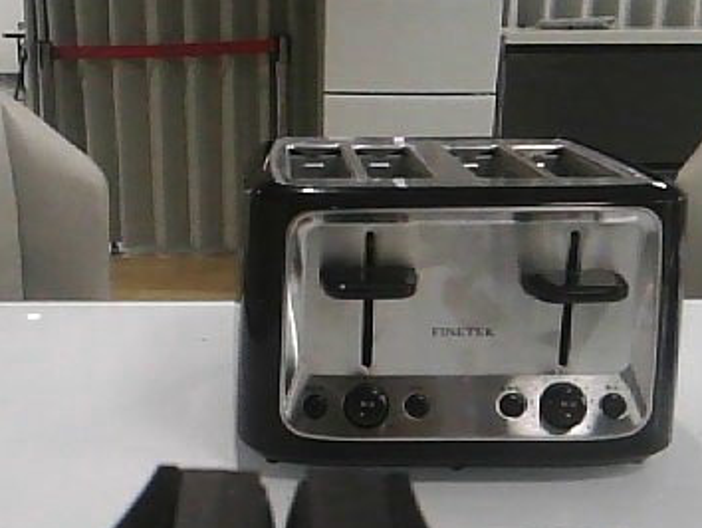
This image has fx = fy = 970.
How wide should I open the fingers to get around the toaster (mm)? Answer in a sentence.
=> The true width of the toaster is 252 millimetres.
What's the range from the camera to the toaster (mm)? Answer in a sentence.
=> Looking through the camera, the toaster is about 560 millimetres away.
